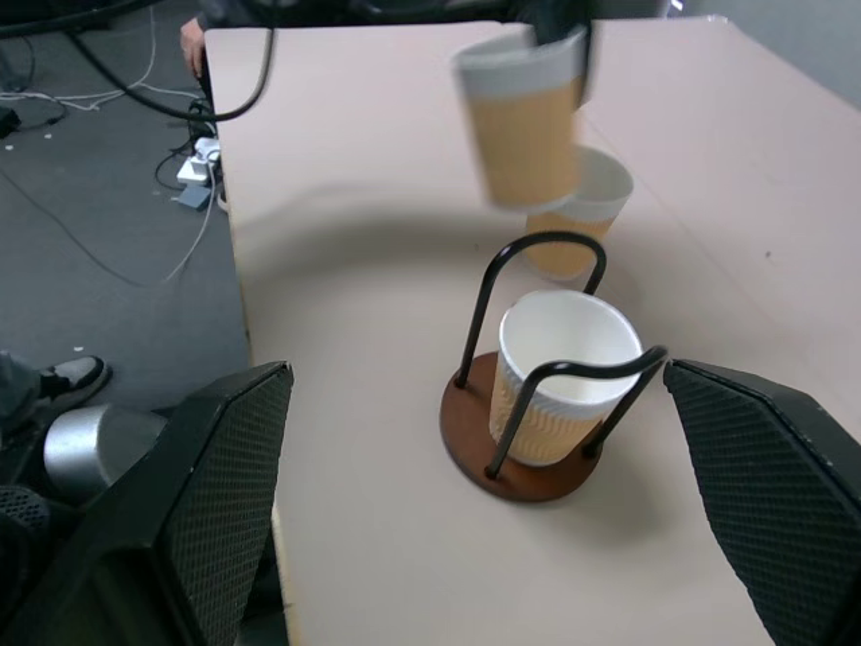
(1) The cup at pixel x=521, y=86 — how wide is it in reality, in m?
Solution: 0.052 metres
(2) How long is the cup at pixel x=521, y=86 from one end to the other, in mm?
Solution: 99 millimetres
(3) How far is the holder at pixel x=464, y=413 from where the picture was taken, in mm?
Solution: 333 millimetres
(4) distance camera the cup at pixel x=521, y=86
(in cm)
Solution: 25.0 centimetres
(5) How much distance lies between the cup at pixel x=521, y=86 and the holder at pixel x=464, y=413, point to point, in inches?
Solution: 7.4 inches
